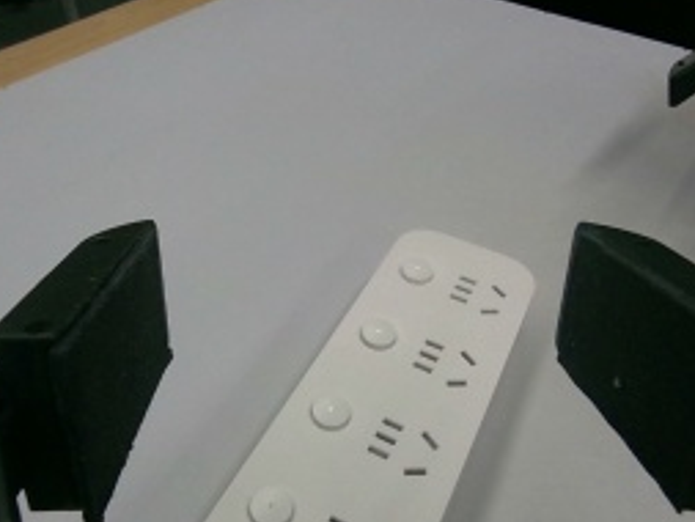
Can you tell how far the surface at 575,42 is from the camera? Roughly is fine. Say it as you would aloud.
Fifty-five centimetres
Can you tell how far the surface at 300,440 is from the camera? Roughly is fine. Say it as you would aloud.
Twenty-one centimetres
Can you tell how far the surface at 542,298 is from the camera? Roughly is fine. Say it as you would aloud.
Thirty-one centimetres
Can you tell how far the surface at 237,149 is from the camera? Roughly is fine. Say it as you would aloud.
Forty centimetres
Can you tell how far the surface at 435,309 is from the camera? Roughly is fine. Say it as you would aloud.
Twenty-six centimetres
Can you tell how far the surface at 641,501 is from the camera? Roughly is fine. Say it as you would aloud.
Twenty-three centimetres
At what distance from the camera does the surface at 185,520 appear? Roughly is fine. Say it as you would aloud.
Twenty-two centimetres
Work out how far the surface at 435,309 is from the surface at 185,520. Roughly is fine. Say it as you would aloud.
Thirteen centimetres
